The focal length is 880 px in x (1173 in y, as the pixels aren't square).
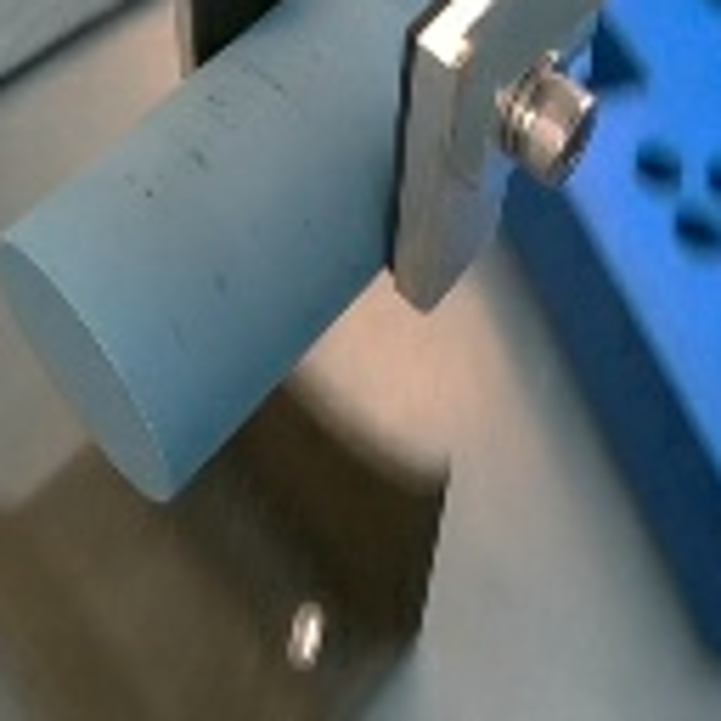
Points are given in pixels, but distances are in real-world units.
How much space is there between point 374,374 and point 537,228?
3.14 inches

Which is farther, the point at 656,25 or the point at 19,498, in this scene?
the point at 656,25

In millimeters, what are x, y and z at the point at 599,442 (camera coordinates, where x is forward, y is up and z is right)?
(339, -23, 89)

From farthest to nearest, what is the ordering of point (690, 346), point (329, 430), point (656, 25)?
1. point (656, 25)
2. point (690, 346)
3. point (329, 430)

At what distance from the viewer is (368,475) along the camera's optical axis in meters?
0.260

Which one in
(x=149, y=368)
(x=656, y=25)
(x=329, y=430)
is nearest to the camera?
(x=149, y=368)

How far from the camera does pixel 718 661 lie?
0.300 meters

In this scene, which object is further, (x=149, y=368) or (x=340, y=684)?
(x=340, y=684)

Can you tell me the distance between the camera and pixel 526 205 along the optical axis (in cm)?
36.4

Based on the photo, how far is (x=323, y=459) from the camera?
27.6 centimetres

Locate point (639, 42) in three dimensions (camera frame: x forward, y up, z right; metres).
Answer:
(0.379, 0.102, 0.118)

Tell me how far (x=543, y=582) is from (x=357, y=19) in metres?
0.205

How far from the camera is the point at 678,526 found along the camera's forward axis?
0.994ft

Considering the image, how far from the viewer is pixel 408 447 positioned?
1.088 feet

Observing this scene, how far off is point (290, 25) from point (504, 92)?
0.134ft

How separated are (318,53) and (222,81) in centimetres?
1.5

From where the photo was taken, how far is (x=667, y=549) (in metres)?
0.313

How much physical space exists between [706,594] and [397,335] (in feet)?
0.433

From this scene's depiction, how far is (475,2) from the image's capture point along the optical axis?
11.3 cm

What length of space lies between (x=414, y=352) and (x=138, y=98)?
172 mm

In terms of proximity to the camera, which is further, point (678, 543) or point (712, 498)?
point (678, 543)

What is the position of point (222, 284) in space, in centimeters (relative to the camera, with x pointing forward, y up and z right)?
(12.0, 0.8, -1.9)

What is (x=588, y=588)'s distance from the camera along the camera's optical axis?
30.9 centimetres
